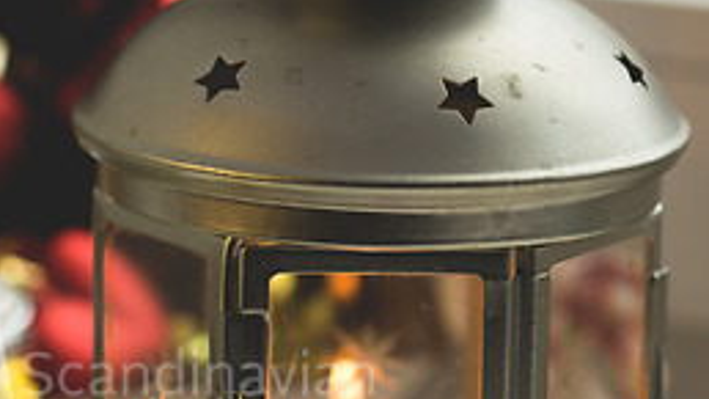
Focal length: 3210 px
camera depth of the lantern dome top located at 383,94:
56 centimeters
